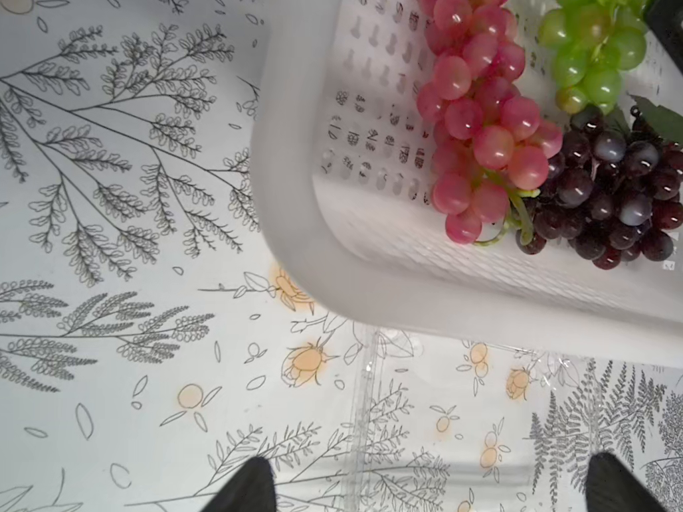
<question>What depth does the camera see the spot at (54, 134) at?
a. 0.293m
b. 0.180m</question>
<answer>b</answer>
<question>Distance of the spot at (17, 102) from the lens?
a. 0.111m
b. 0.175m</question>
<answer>b</answer>
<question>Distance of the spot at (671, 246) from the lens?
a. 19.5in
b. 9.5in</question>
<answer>b</answer>
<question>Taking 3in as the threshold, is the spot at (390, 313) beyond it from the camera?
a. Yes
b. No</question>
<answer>a</answer>
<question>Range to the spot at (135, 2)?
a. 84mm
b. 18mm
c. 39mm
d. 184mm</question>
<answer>d</answer>
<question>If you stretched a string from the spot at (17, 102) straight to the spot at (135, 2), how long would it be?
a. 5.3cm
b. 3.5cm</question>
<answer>a</answer>
